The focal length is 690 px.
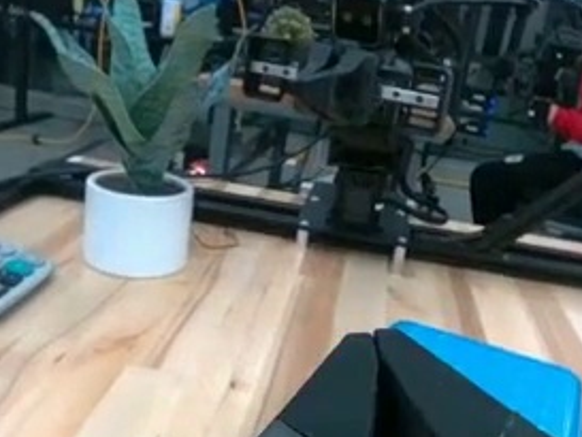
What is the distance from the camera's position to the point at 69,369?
45.8cm

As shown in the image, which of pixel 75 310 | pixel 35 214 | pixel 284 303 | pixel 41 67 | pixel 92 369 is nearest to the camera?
pixel 92 369

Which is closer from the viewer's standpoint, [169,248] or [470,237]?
[169,248]

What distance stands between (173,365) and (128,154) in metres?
0.216

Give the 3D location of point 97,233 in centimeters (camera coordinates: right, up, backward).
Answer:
(-17.3, -1.4, -61.9)

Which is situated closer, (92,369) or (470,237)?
(92,369)

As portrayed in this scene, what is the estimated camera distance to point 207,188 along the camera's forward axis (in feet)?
2.931

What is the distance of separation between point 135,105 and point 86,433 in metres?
0.287

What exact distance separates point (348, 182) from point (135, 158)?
0.830ft

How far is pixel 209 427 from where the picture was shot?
0.416m

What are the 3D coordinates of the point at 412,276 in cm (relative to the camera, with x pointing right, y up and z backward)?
(12.8, -6.1, -72.7)

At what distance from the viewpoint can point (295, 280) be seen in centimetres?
66.5

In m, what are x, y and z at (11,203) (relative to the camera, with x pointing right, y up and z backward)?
(-0.304, 0.016, -0.759)

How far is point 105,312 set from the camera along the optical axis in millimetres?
545

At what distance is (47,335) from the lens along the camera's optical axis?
1.622 feet

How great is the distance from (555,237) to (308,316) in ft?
1.457

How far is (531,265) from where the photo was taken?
0.773m

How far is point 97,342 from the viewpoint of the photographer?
49.8 cm

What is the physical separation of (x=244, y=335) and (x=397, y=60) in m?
0.267

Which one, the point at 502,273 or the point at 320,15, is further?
the point at 502,273

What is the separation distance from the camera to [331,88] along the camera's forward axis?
1.856 feet

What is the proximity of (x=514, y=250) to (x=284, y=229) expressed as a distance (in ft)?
0.894

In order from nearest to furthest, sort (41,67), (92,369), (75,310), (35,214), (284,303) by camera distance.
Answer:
(92,369) < (75,310) < (284,303) < (35,214) < (41,67)
